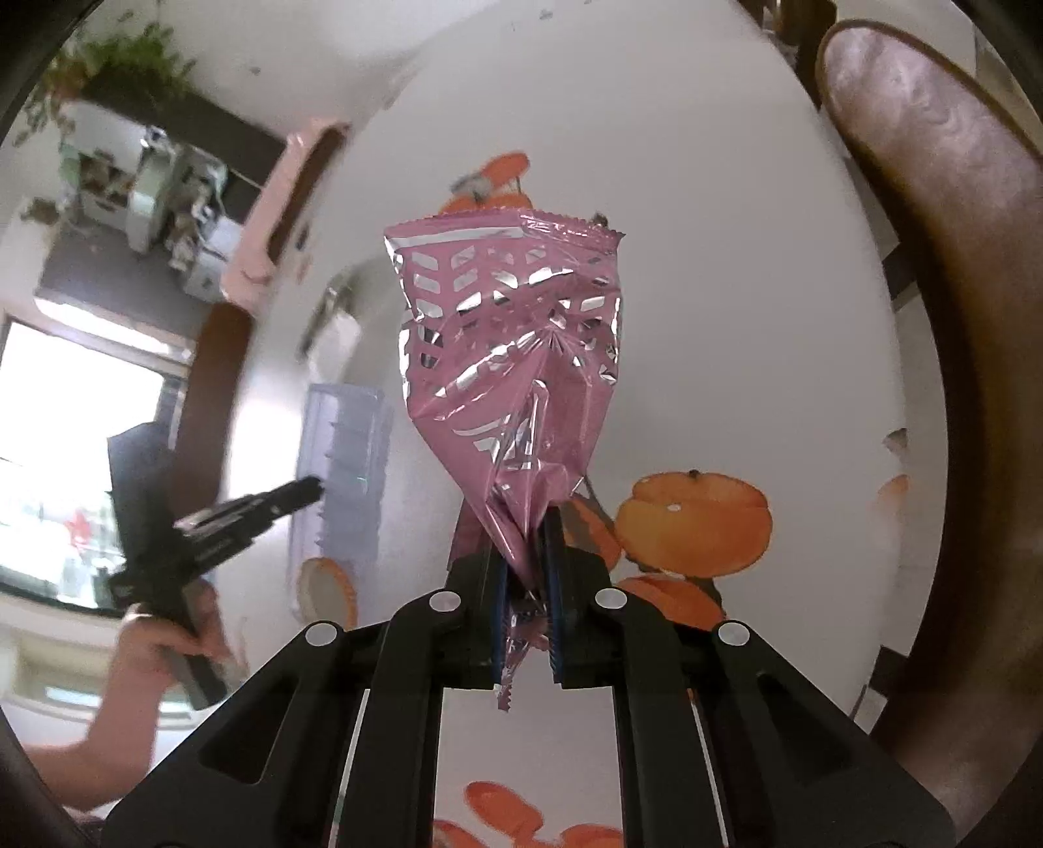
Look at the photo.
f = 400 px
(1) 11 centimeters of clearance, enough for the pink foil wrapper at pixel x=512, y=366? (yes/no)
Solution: yes
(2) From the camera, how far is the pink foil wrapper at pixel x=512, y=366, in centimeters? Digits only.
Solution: 10.3
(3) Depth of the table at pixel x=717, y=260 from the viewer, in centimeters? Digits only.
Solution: 16.9
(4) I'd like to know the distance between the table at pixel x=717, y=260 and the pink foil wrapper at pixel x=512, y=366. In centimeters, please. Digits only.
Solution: 13.5
